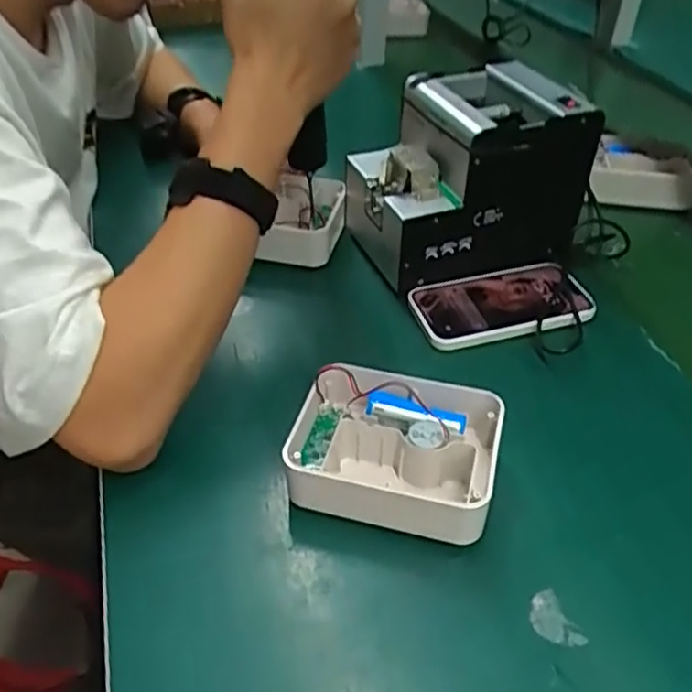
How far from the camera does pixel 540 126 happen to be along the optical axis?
1.736 feet

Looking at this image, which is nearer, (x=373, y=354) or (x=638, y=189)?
(x=373, y=354)

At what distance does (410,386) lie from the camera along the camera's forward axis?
0.454 meters

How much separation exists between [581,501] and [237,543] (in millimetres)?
218

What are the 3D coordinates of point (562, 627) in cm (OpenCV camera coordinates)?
(12.0, 15.6, 37.2)

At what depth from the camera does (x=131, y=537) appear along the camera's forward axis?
1.331ft

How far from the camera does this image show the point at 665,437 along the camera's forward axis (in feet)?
1.520

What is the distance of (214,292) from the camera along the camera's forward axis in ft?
1.319

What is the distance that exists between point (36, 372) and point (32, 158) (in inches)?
5.16

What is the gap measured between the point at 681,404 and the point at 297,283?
0.334m

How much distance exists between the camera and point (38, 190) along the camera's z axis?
0.395m

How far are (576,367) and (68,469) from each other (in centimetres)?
46.3

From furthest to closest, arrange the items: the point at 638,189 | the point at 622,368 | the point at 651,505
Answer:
1. the point at 638,189
2. the point at 622,368
3. the point at 651,505

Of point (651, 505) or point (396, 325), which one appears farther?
point (396, 325)

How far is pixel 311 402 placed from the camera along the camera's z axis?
450mm

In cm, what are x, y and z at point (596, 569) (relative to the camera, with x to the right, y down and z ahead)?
(14.7, 13.2, 39.5)

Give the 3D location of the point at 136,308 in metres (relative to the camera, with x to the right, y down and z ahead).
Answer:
(-0.122, -0.022, 0.392)

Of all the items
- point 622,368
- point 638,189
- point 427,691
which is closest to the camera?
point 427,691

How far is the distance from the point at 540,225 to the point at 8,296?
1.410ft

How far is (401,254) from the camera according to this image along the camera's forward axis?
0.561 meters

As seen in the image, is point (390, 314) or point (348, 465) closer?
point (348, 465)

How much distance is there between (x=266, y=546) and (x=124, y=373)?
0.443ft

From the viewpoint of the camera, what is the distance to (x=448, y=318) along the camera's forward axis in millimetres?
579
